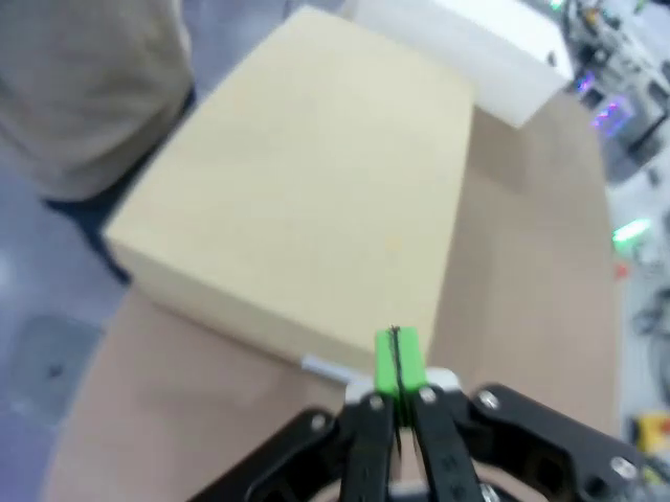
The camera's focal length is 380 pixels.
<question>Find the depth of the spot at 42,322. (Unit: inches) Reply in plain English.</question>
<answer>Roughly 27 inches from the viewpoint.</answer>
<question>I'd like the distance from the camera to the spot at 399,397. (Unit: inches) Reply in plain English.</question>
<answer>The camera is 5 inches from the spot at 399,397.</answer>
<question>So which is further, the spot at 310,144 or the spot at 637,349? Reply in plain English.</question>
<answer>I'd go with the spot at 637,349.</answer>
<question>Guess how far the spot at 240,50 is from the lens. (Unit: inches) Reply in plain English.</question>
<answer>69 inches.</answer>
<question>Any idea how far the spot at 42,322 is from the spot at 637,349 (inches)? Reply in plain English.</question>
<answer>Somewhere around 52 inches.</answer>
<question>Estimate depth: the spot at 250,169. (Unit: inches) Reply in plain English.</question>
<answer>10 inches, roughly.</answer>
